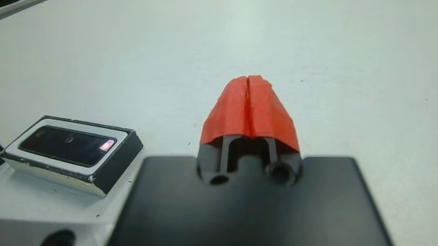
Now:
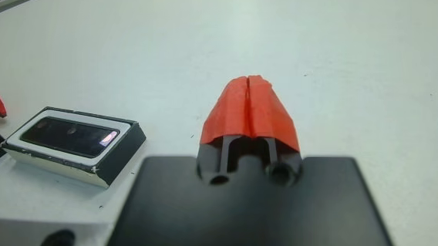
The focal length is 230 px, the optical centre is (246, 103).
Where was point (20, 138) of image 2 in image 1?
[18, 147]
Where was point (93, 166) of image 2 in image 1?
[90, 176]
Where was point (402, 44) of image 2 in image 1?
[398, 48]
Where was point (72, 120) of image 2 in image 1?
[70, 129]
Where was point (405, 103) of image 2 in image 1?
[400, 108]
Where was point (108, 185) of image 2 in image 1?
[105, 194]
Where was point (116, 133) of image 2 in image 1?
[114, 141]
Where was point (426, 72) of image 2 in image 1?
[421, 77]
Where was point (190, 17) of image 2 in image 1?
[188, 23]
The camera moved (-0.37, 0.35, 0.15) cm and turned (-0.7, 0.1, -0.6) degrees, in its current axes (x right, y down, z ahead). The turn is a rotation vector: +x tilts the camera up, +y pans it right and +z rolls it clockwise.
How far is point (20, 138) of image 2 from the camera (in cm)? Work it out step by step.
Match in image 1: (18, 147)
Lens distortion: too large to triangulate
Depth ≈ 18.3 cm
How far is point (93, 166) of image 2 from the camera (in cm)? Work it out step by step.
Match in image 1: (90, 176)
Lens distortion: small
Without the rotation = (90, 176) rotated by (0.7, -0.1, 0.6) degrees = (89, 171)
Parallax in y = 171 - 166 = 5 px, too small to triangulate
Depth ≈ 15.5 cm
